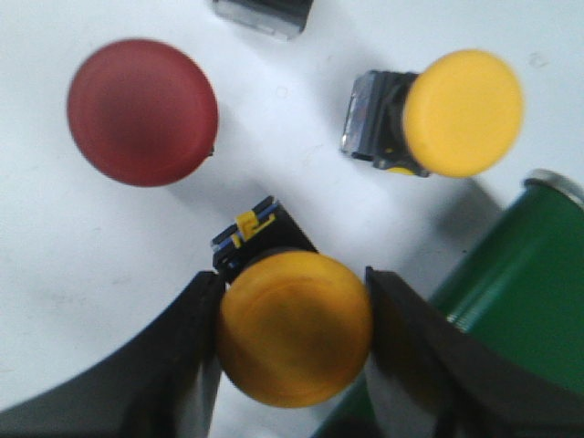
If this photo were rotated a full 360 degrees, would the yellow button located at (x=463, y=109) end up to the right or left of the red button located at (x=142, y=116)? Right
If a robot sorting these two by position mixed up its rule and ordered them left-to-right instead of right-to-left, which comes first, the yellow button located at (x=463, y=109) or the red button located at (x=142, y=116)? The red button
